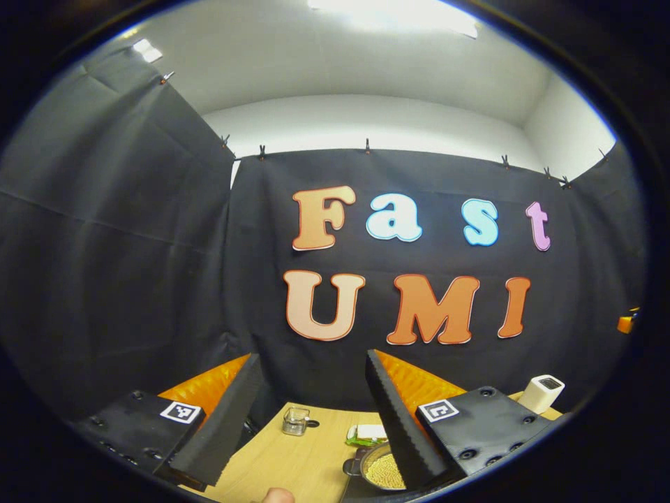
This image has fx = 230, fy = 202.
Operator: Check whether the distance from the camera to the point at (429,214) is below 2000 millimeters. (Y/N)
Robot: Y
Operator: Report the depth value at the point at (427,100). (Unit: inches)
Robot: about 55.2 inches
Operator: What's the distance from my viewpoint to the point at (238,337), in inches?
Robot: about 31.4 inches
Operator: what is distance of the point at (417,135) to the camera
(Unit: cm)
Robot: about 115.8 centimeters
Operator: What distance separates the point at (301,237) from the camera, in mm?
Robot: about 911 millimeters
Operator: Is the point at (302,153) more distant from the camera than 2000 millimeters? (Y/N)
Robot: N
